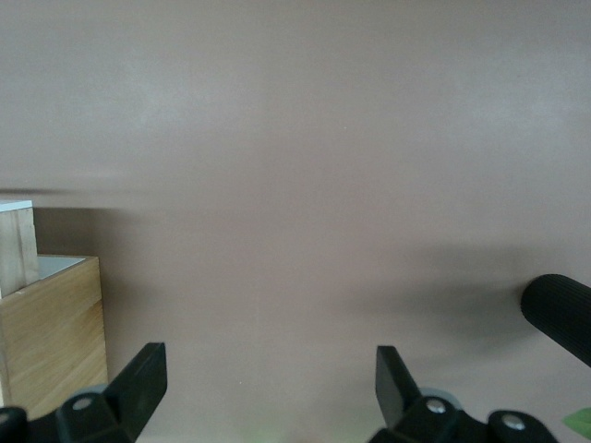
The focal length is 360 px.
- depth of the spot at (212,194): 56 cm
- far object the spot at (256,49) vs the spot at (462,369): the spot at (462,369)
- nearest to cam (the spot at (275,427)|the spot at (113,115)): the spot at (113,115)
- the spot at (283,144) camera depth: 54 cm
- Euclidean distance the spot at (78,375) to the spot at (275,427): 34 cm
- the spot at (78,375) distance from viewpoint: 54 cm
